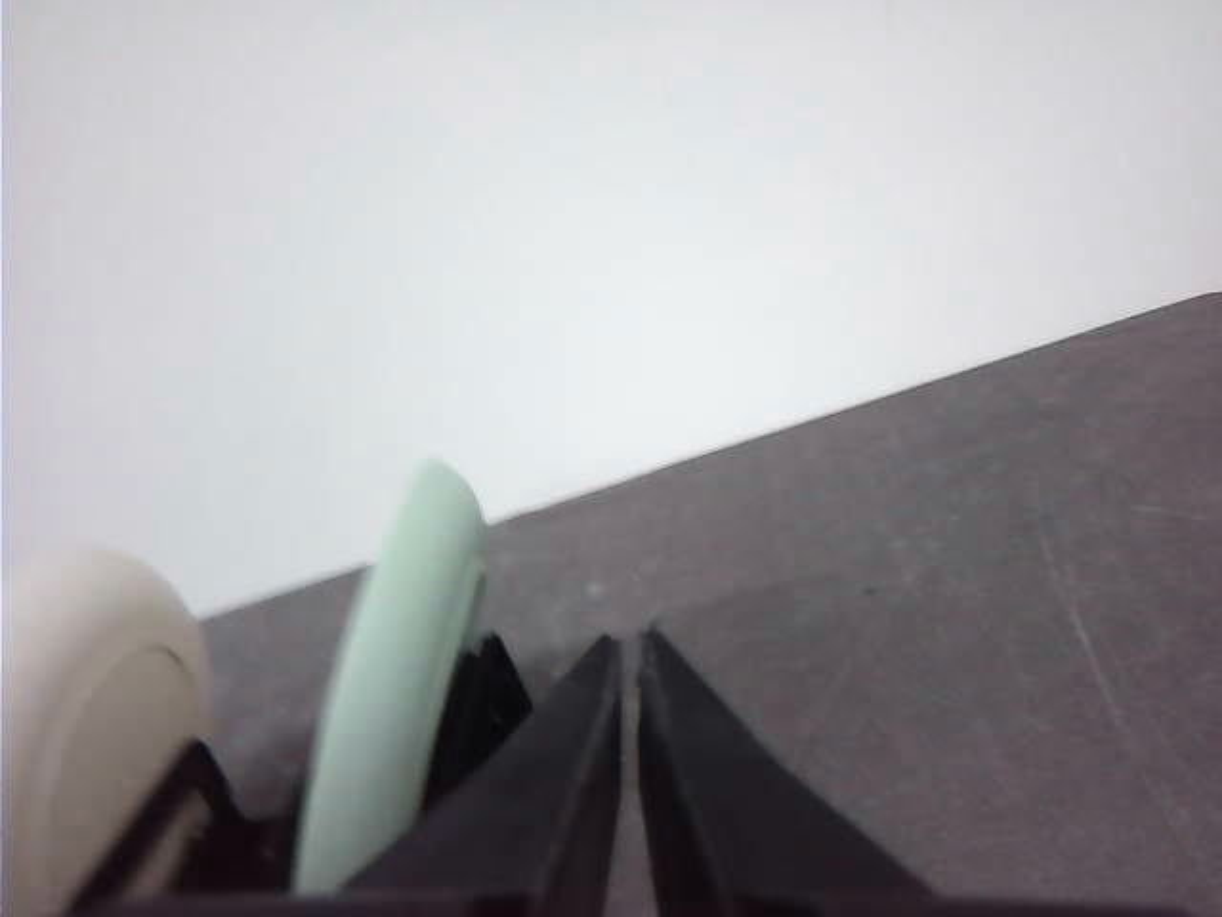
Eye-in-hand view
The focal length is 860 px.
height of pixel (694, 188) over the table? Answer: Relative to the table, the height of pixel (694, 188) is 22.2 cm.
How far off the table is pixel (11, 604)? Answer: Relative to the table, the height of pixel (11, 604) is 19.2 cm.
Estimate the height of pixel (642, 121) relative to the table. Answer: Pixel (642, 121) is 28.0 cm above the table.
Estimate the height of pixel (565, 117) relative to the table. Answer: Relative to the table, the height of pixel (565, 117) is 30.3 cm.
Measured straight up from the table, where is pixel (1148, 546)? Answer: Relative to the table, the height of pixel (1148, 546) is 0.0 cm.
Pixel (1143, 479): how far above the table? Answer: Relative to the table, the height of pixel (1143, 479) is 0.0 cm.
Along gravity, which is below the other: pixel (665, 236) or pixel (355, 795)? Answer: The one that's lower is pixel (355, 795).
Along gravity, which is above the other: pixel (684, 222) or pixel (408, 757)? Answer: Of pixel (684, 222) and pixel (408, 757), pixel (684, 222) is higher.
